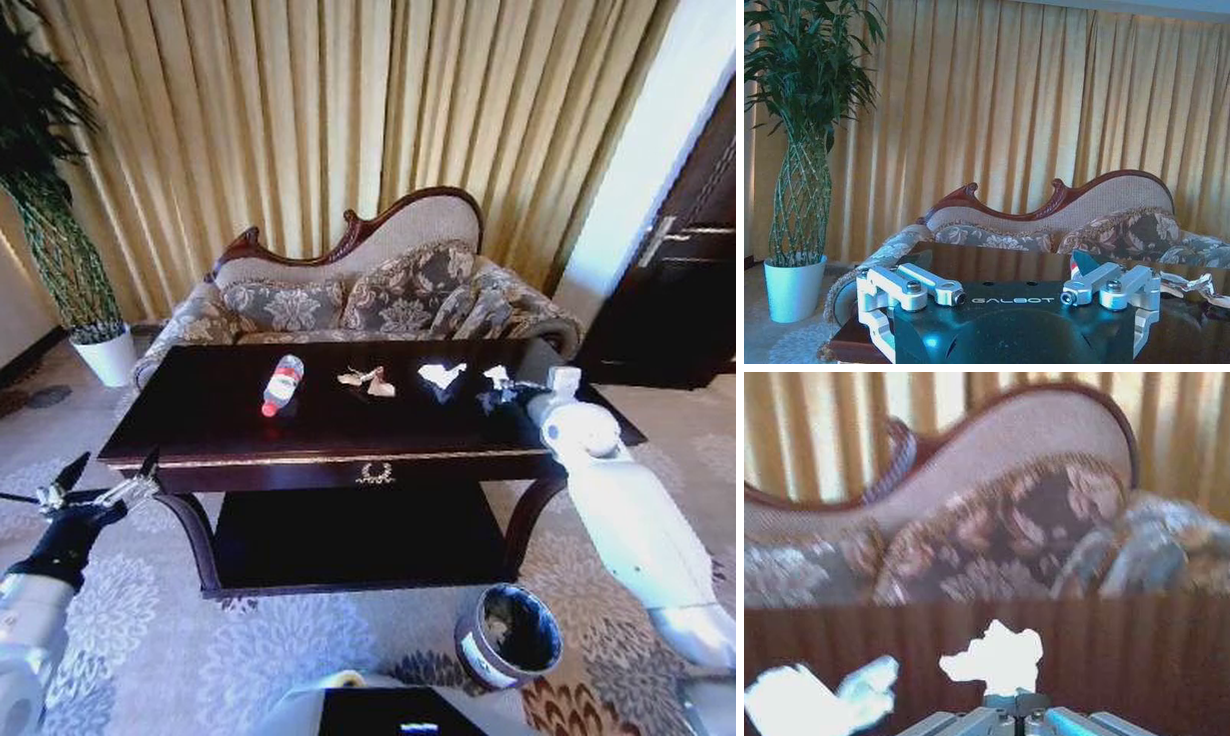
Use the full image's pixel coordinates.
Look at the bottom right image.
What's the depth of the spot at (1113, 621) in this frame, in metres? A rough figure will do.
Answer: 0.5 meters
the camera and the spot at (1018, 453) less than 3 meters apart? (yes/no)
Answer: yes
What distance separates the spot at (785, 461) from the camera, in metres? A rough figure will do.
Answer: 2.1 meters
1 meter — is the spot at (907, 433) closer than that to the camera? (yes/no)
Answer: no
